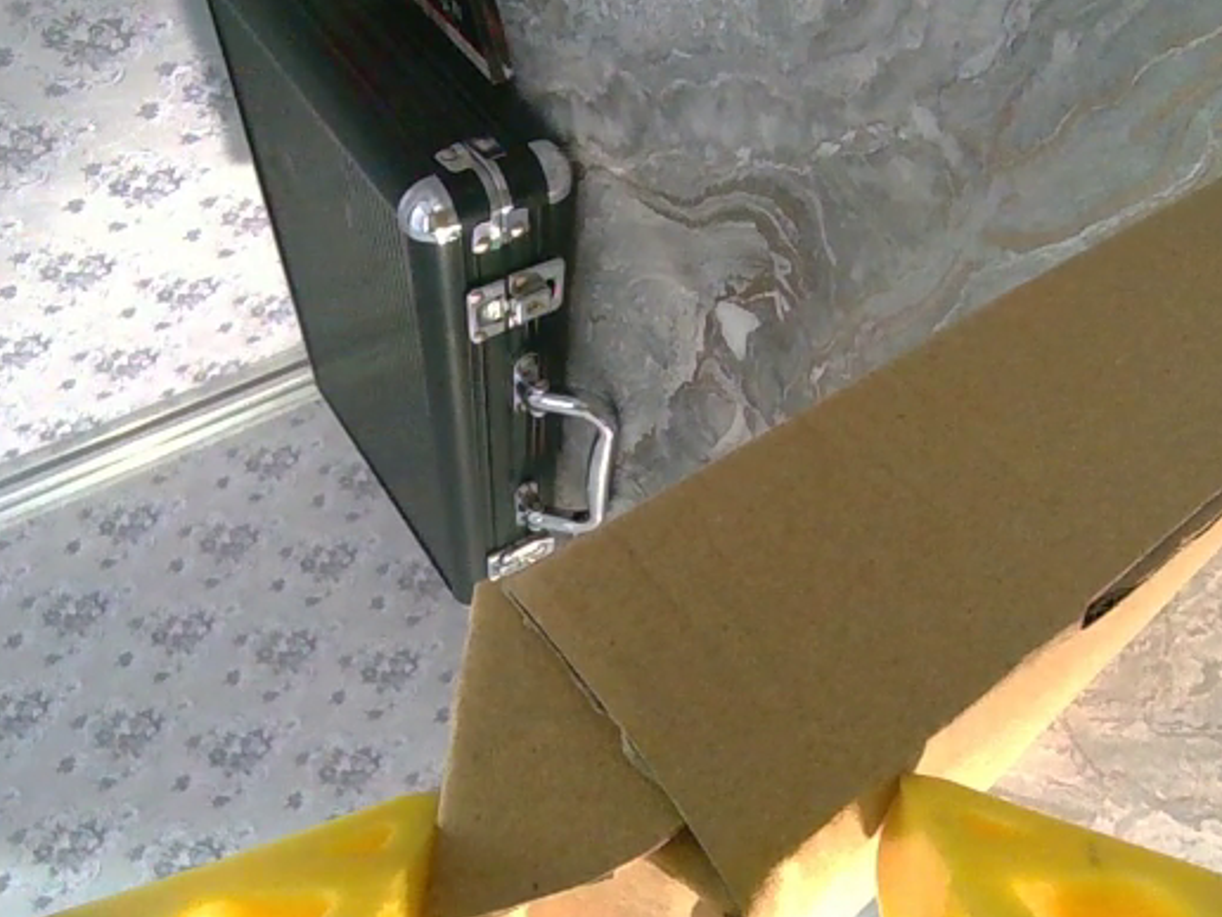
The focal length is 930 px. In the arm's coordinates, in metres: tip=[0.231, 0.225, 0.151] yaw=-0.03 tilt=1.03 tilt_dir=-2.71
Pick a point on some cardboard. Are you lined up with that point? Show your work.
Cardboard: at (884, 591)
Where the gripper would land if lowered vertically: (674, 834)
Error right in the image ≈ -0.003 m
Error up in the image ≈ 0.015 m
Image right, in the arm's axes = (cos(yaw), sin(yaw)) = (cos(-0.03), sin(-0.03)) = (1.000, -0.030)
Image up, in the arm's axes = (-sin(yaw), cos(yaw)) = (0.030, 1.000)
Move = error right * image right + error up * image up = -0.003 * (1.000, -0.030) + 0.015 * (0.030, 1.000) = (-0.003, 0.015) m
Target = tip + move = (0.231, 0.225) + (-0.003, 0.015) = (0.228, 0.240) m
Length of the move = sqrt((-0.003)^2 + 0.015^2) = 0.015 m
Lined up (within 0.02 m)? 0.015 < 0.02, so yes
